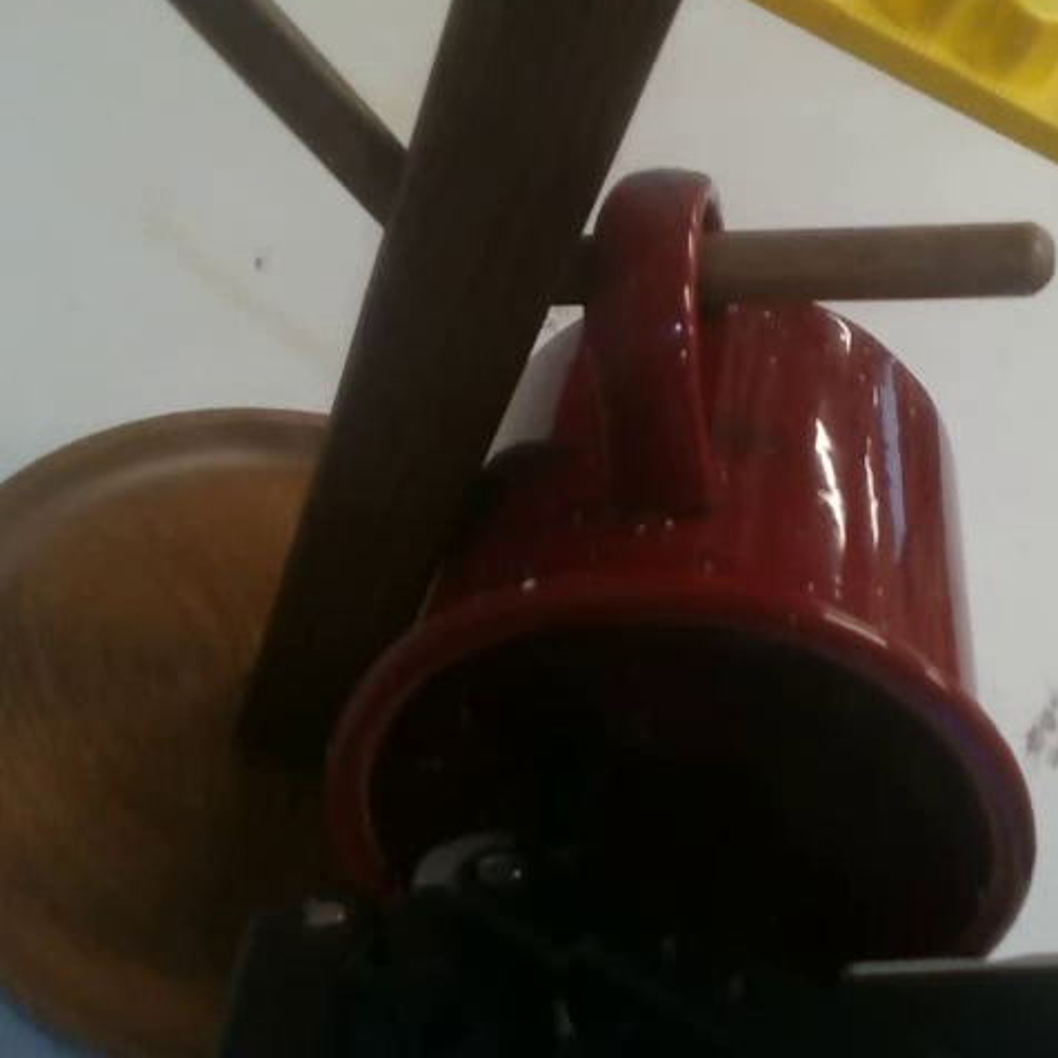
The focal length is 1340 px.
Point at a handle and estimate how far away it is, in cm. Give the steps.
Position in the image: (643, 307)
Opposite edges: (647, 511), (653, 171)
Size in the image = sqrt((653 - 647)^2 + (511 - 171)^2) = 340 px
Physical size: about 4.5 cm
Depth = focal length * physical size / size in the image = 1340 * 4.5 / 340 = 17.7 cm
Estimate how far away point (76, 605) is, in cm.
25.3
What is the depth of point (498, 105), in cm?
14.4
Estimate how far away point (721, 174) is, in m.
0.474
